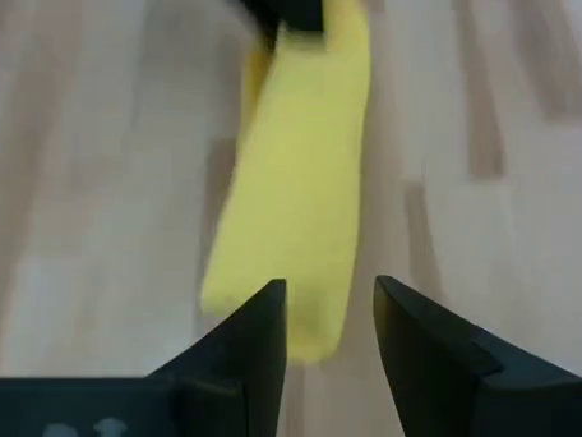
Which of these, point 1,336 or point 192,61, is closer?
point 1,336

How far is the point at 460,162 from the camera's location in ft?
0.598

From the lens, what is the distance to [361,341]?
16.1cm

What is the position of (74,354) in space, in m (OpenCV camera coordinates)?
(-0.091, 0.057, 0.172)

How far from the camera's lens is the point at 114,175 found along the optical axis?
20.0 cm

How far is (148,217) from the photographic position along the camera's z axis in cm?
19.0

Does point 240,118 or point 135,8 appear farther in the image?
point 135,8

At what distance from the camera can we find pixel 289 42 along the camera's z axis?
0.564 ft

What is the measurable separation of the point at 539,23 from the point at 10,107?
277 mm

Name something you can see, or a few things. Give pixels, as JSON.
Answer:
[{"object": "towel", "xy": [292, 182]}]

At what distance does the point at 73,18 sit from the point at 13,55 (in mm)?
40

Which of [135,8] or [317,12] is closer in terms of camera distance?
[317,12]

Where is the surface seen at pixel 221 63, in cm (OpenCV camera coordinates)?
(-3.6, -8.1, 21.6)

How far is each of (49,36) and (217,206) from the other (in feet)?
0.504

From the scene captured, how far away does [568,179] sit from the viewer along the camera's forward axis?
0.571ft

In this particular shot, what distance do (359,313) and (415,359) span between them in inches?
3.46

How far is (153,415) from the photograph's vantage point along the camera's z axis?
0.116 ft

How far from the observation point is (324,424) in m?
0.152
